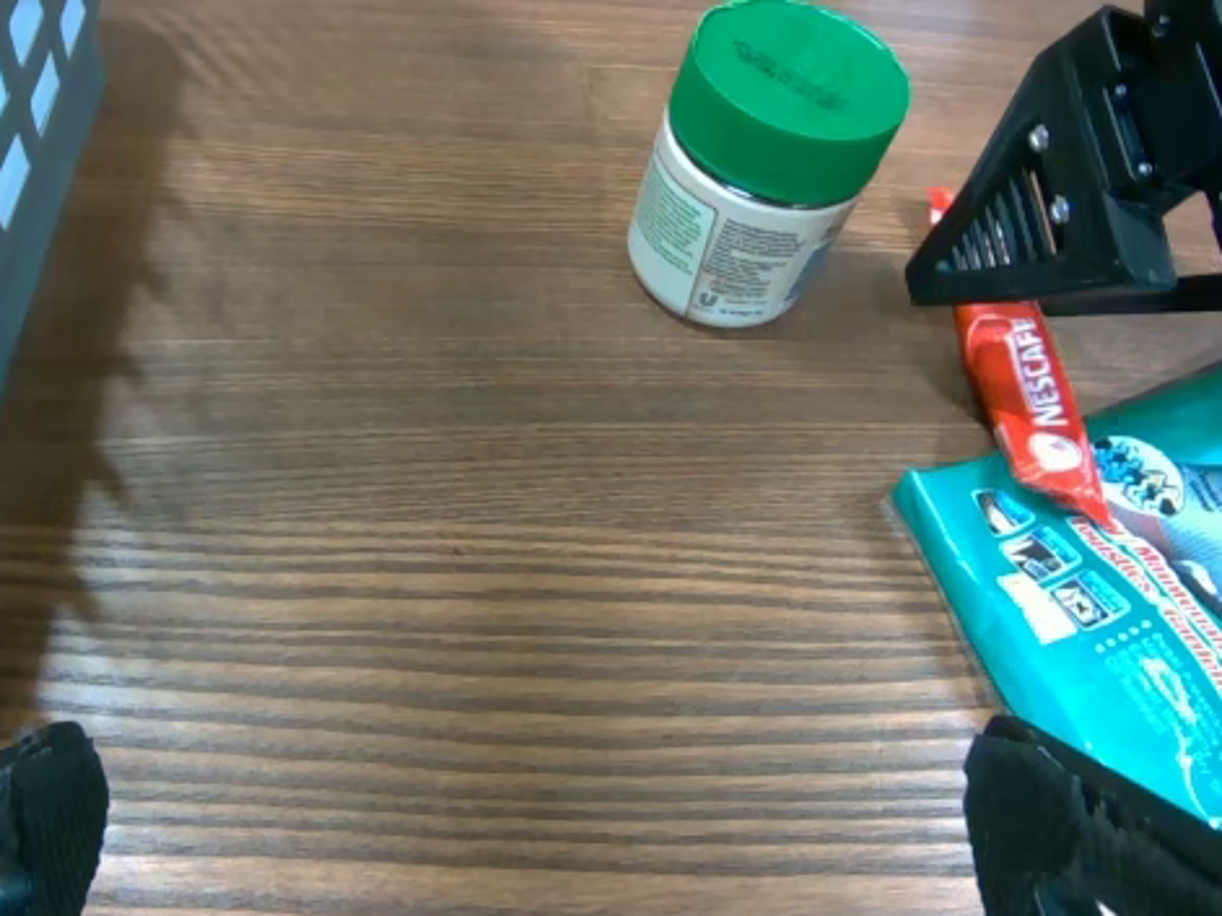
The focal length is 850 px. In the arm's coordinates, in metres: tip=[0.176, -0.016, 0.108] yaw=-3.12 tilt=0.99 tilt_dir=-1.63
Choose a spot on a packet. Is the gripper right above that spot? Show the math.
Packet: at (1163, 626)
Spot straight below the gripper: (470, 865)
Offset right in the picture ≈ 0.193 m
Offset up in the picture ≈ 0.063 m
Picture right, in the arm's axes = (cos(yaw), sin(yaw)) = (cos(-3.12), sin(-3.12)) = (-1.000, -0.022)
Picture up, in the arm's axes = (-sin(yaw), cos(yaw)) = (0.022, -1.000)
Move = offset right × picture right + offset up × picture up = 0.193 × (-1.000, -0.022) + 0.063 × (0.022, -1.000) = (-0.192, -0.067) m
Target = tip + move = (0.176, -0.016) + (-0.192, -0.067) = (-0.016, -0.083) m
Length of the move = √((-0.192)² + (-0.067)²) = 0.203 m
Lined up (within 0.02 m)? 0.203 ≥ 0.02, so no
